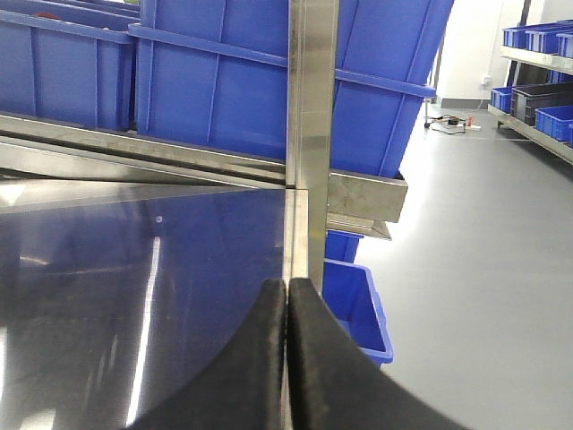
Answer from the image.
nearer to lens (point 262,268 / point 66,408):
point 66,408
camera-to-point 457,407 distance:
126 cm
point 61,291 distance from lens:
39 cm
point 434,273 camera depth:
193 cm
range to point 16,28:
67 cm
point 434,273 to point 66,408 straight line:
184 cm
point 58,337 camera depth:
34 cm
